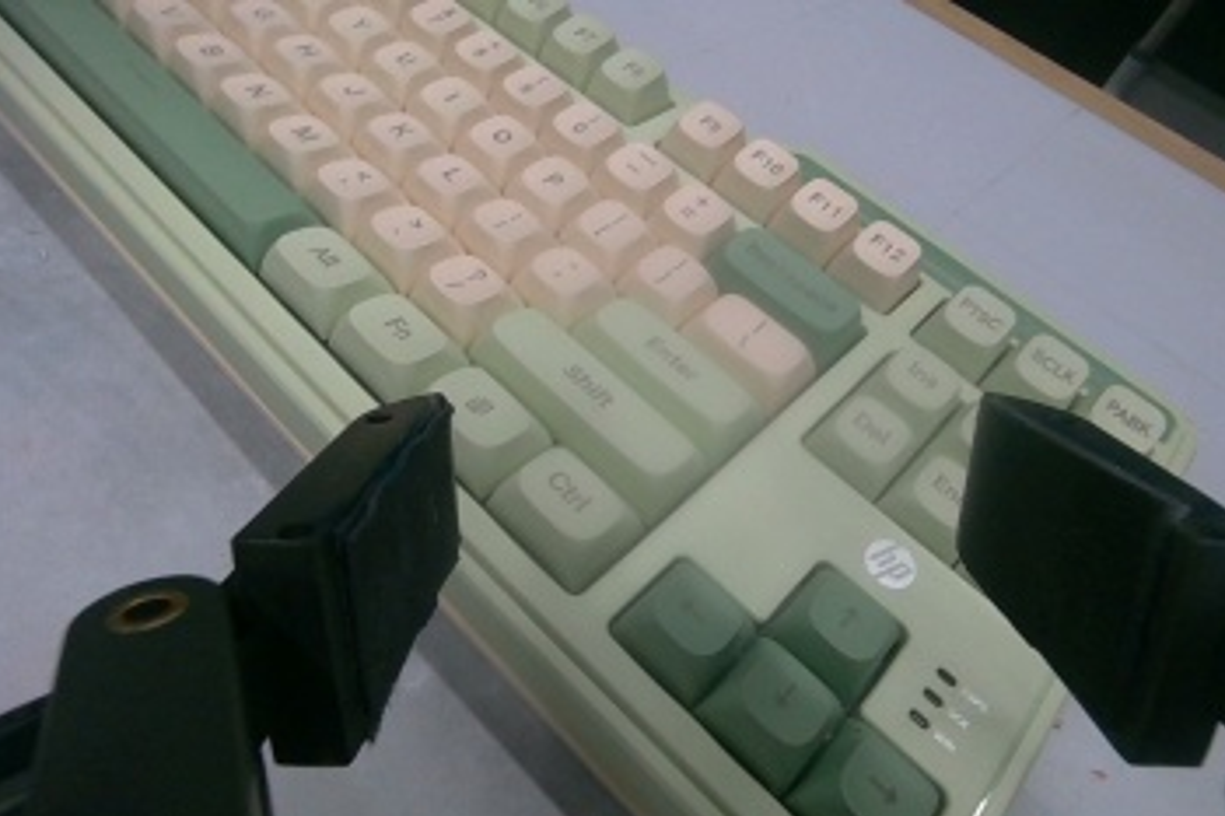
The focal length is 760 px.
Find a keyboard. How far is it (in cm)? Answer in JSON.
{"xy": [421, 190], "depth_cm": 17.1}
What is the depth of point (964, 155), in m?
0.304
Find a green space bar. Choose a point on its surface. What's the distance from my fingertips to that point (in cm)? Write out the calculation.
Where the fingertips would meet: at (709, 464), depth ~ 11.2 cm
Green space bar: at (201, 159), depth ~ 16.0 cm
Forward = object depth - fingertip depth = 16.0 - 11.2 = 4.8 cm
Right of the fingertips ~ -10.4 cm
Down from the fingertips ~ -6.2 cm
Distance = sqrt(forward**2 + right**2 + down**2) = sqrt(4.8**2 + (-10.4)**2 + (-6.2)**2) = 13.0 cm
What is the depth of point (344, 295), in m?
0.148
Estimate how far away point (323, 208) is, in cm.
16.4
